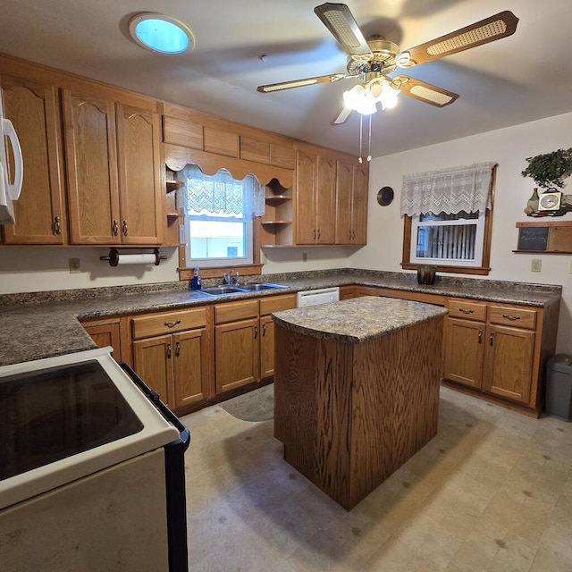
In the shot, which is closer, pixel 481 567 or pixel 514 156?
pixel 481 567

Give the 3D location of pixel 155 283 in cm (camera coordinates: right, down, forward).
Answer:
(-112, -2, 286)

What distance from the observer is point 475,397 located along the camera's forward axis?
2916mm

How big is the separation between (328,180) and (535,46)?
2178 millimetres

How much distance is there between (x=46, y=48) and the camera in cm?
182

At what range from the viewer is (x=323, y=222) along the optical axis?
3787 mm

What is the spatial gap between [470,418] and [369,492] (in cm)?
124

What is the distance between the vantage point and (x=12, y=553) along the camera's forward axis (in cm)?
61

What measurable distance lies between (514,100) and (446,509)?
2.79 meters

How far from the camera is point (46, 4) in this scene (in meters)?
1.47

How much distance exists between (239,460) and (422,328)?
1.38 meters

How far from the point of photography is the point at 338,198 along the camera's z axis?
3.91 m

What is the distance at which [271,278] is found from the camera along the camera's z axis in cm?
370

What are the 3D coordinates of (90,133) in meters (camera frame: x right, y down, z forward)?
(-1.29, -1.01, 2.19)

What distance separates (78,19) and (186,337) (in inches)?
75.2

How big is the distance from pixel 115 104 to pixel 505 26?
225 centimetres

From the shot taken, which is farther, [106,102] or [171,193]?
[171,193]

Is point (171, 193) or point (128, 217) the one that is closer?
point (128, 217)

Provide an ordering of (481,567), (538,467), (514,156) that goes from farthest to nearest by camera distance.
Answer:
(514,156), (538,467), (481,567)

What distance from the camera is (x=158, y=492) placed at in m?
0.78

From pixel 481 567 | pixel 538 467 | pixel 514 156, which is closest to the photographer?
pixel 481 567

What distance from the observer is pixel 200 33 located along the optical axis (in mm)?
1686

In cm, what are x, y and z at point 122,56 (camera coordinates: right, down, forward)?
(-93, -131, 189)
